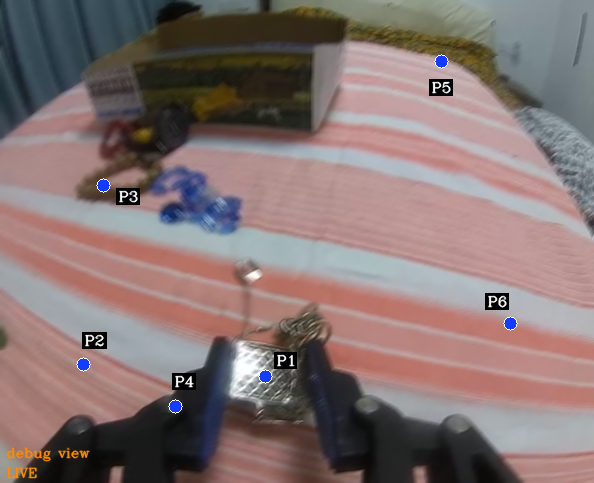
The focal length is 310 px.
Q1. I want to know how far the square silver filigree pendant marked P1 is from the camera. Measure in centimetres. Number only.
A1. 13

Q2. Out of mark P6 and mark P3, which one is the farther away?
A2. mark P3

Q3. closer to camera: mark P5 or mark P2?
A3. mark P2

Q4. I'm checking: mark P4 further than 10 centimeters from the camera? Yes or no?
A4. no

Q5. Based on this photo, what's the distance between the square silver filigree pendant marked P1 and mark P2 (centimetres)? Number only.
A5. 10

